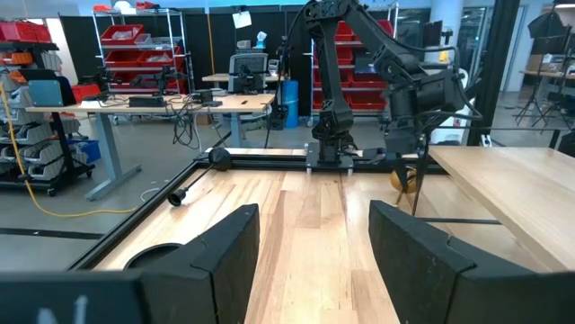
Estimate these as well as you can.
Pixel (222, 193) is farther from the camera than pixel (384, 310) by 308 mm.
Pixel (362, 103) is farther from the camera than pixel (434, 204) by 4081 mm.
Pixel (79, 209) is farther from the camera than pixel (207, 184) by 1658 mm.
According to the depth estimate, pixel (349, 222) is 548 mm from the camera.
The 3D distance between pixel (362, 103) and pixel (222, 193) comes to 4359 mm.
